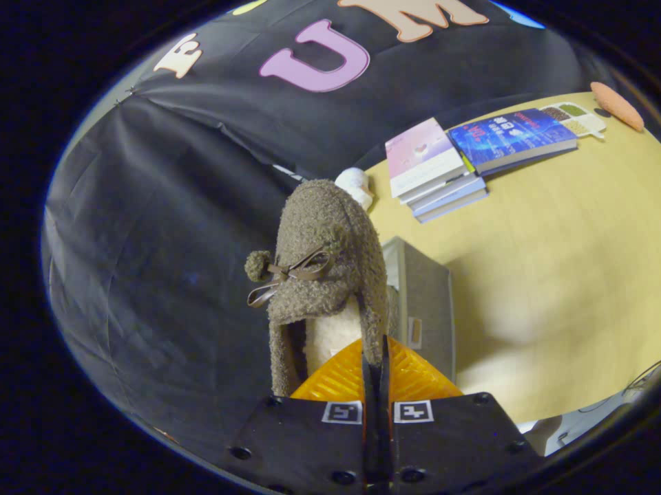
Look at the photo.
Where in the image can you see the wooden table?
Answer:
(x=572, y=254)
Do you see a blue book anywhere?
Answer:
yes
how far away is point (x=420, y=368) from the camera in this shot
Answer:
91 millimeters
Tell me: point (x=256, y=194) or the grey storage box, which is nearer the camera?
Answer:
the grey storage box
